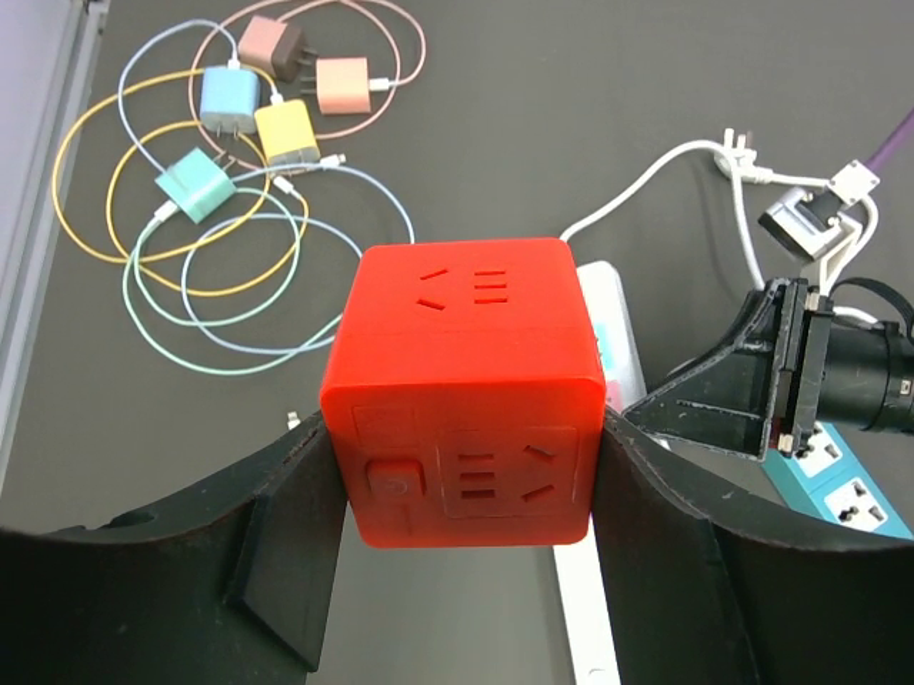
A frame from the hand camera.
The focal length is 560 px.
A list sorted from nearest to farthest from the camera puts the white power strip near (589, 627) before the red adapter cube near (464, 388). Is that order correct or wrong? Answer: wrong
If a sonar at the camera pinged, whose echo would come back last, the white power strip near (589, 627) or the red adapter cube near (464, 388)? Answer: the white power strip
